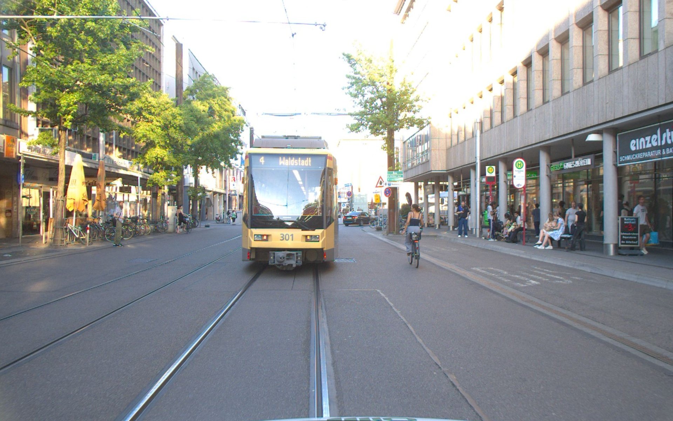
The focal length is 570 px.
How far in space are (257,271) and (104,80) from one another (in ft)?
32.4

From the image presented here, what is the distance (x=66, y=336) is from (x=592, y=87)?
16810 mm

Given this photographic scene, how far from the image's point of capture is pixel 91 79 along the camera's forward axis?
1992cm

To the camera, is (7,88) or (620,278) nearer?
(620,278)

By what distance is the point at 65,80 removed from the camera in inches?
759

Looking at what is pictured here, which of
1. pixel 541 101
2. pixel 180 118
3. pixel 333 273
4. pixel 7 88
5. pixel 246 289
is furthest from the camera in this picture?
pixel 180 118

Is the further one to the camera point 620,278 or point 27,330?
point 620,278

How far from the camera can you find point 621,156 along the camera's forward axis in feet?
56.4

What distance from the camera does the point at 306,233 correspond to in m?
13.0

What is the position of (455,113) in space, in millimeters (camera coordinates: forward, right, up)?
(36528, 7351, 5749)

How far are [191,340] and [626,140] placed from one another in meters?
14.9

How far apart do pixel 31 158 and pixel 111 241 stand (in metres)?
5.21

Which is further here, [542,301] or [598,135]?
[598,135]

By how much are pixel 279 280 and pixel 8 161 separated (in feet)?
59.4

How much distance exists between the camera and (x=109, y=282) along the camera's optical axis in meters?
12.7

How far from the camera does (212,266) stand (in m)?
16.1

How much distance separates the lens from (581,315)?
884 centimetres

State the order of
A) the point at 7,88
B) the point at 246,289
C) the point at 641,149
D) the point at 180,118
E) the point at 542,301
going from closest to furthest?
the point at 542,301
the point at 246,289
the point at 641,149
the point at 7,88
the point at 180,118

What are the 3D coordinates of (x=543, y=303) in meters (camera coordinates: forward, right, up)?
(10.02, 3.57, -1.62)

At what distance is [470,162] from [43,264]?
908 inches

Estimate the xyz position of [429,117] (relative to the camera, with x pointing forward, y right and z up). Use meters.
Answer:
(35.33, 5.48, 5.31)

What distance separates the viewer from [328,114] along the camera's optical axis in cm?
3915

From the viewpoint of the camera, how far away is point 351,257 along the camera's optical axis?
18.9 m
